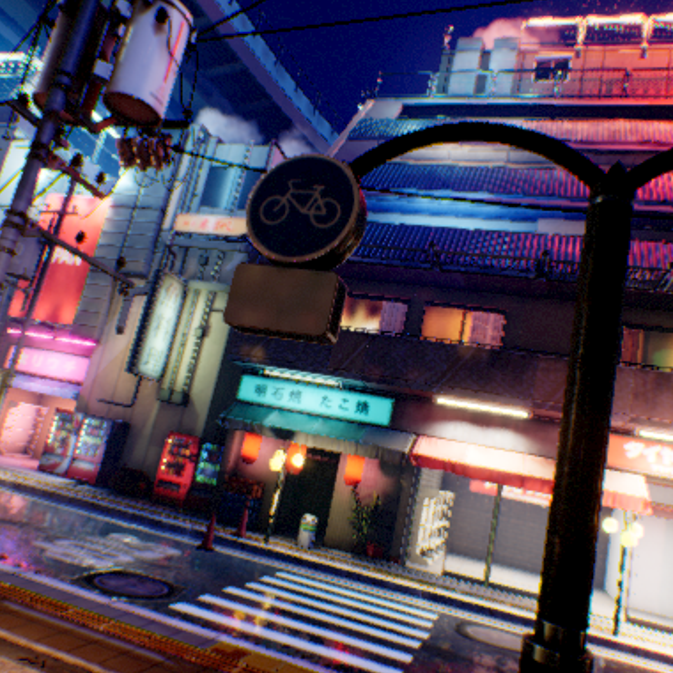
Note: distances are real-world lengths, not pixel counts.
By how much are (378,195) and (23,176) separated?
11.8 metres

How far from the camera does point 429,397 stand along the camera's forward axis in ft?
46.8

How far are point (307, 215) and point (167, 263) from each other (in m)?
18.4

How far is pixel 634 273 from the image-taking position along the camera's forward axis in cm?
1199

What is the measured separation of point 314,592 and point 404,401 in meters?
5.79

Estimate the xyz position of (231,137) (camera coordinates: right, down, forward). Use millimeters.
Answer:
(-7443, -14130, 40848)

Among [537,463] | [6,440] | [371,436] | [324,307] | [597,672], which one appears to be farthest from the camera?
[6,440]

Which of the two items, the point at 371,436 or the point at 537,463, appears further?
the point at 371,436

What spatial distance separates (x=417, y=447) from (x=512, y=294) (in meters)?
4.73

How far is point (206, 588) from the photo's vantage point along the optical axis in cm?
878

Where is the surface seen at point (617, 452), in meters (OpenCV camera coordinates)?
(6.43, 2.66, 12.76)

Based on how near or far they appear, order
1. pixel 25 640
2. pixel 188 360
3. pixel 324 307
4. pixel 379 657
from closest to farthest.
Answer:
pixel 324 307 < pixel 25 640 < pixel 379 657 < pixel 188 360

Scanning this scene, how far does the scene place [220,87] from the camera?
125ft

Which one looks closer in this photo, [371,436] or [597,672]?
[597,672]

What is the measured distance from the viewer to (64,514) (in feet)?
41.6

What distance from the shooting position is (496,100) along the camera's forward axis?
72.4 feet

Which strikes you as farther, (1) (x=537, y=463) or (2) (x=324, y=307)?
(1) (x=537, y=463)

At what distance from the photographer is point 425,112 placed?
23.5m

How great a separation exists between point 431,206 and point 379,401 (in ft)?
22.3

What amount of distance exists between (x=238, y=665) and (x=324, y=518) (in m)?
13.1

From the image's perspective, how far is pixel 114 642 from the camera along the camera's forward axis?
534 cm

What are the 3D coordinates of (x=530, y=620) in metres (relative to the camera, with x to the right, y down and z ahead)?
(3.76, 5.51, 10.76)

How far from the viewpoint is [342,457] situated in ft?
50.2
